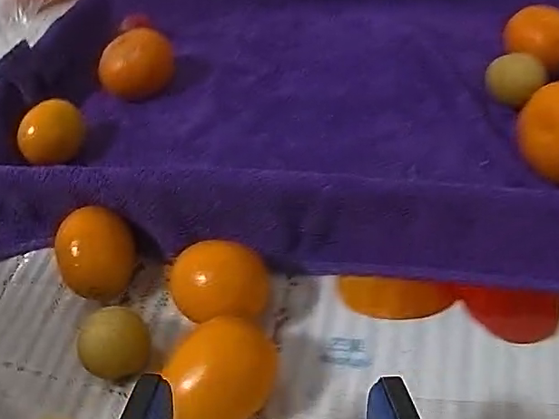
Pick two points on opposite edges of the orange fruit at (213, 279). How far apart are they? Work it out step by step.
Actual span ≈ 3.3 cm
Edges: (168, 284), (267, 275)
Span in the image = √((267 − 168)² + (284 − 275)²) = 99 px
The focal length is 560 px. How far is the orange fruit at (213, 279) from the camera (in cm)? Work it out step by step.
Depth = focal length × actual span / span in the image = 560 × 3.3 / 99 = 18.7 cm
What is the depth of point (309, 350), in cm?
18.5
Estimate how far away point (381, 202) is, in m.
0.18
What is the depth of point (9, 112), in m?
0.27
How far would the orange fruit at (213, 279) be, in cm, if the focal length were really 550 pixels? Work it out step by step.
Depth = focal length × actual span / span in the image = 550 × 3.3 / 99 = 18.3 cm
